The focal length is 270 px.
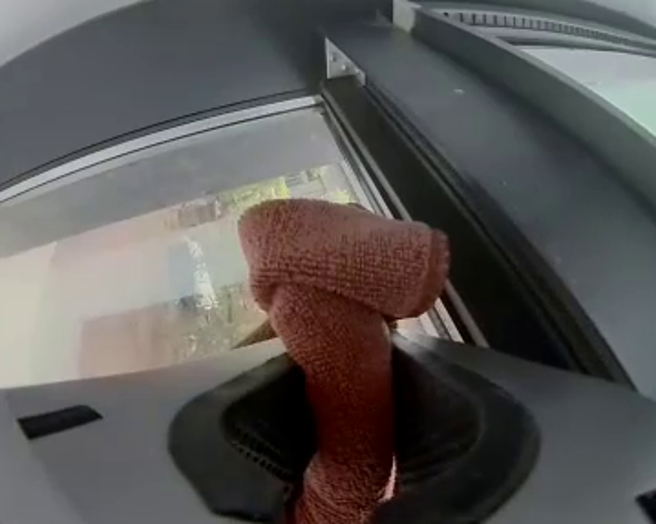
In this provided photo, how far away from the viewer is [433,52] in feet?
0.51

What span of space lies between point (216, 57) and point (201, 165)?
107 mm

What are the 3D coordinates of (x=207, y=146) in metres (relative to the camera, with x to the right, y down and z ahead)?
(-0.127, -0.113, 0.260)

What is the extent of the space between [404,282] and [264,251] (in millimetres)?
43

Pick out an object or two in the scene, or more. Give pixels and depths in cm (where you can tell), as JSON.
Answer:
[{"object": "cloth", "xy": [337, 278], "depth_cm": 8.2}, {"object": "window glass", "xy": [108, 262]}]

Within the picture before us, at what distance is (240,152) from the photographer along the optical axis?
0.867 feet

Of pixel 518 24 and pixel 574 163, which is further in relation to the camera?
pixel 518 24

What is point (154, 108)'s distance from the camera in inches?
8.66

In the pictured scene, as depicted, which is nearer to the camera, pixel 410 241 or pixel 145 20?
pixel 410 241

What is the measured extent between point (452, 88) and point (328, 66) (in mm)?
141

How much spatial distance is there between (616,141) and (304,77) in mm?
260

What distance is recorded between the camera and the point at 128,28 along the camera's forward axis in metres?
0.16

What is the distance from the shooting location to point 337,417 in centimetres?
8.7

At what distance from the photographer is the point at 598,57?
0.22 m

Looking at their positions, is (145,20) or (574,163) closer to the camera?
(574,163)

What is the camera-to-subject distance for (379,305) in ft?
0.27

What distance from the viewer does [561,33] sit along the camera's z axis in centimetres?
19.4

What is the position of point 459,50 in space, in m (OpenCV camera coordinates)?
(0.092, -0.146, 0.144)
